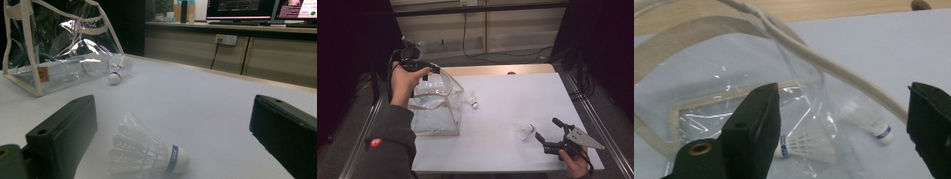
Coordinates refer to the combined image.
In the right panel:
the shuttlecock seen at <803, 146> distance from point <846, 151>: 2.3 inches
point <676, 11> observed depth: 15.6 inches
3D dist point <795, 102> to point <821, 122>: 1.8 inches
dist point <812, 63> to point <796, 30>: 9.5 inches
